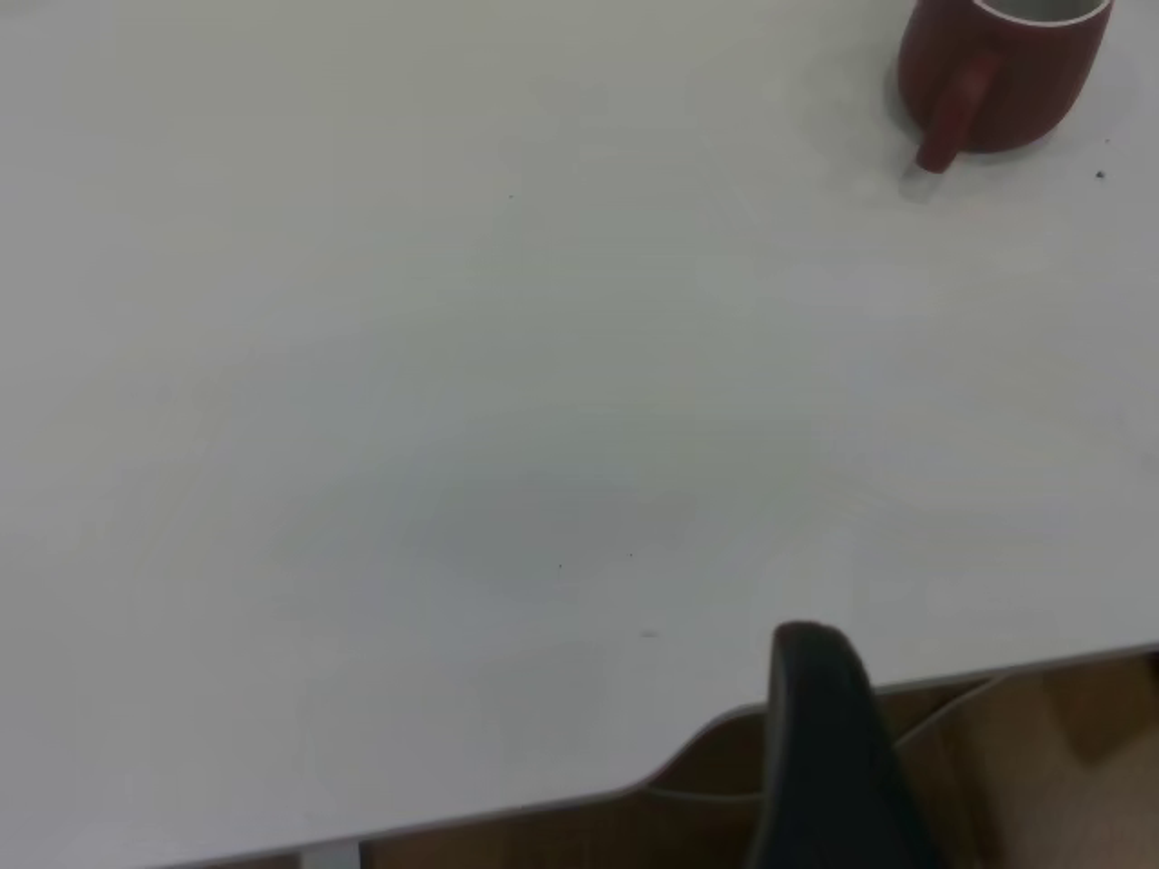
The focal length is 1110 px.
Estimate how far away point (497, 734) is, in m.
0.453
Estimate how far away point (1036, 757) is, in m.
1.263
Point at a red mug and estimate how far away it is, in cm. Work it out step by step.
Position in the image: (1002, 73)
Endpoints: (899, 86), (1082, 86)
Apparent span = 1082 − 899 = 183 px
Actual span ≈ 8.5 cm
Distance from the camera = focal length × actual span / apparent span = 1110 × 8.5 / 183 = 51.6 cm
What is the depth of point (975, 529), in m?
0.487
